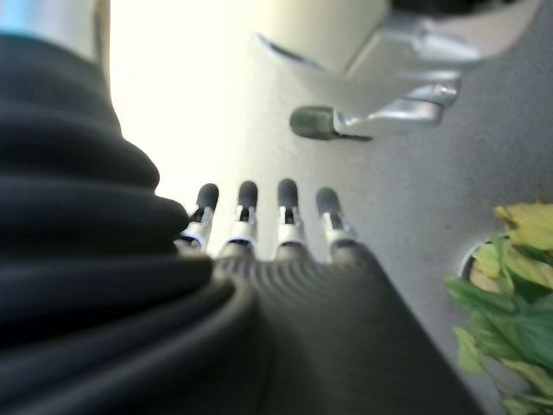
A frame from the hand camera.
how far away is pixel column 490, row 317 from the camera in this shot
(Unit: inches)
The camera is 14.2 inches from pixel column 490, row 317.
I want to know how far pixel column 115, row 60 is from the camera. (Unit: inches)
The depth is 19.7 inches.
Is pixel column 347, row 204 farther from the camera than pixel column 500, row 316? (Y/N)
Y
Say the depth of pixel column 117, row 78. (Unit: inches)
I'd say 19.8 inches.
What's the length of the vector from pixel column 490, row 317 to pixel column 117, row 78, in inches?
I get 28.9 inches.
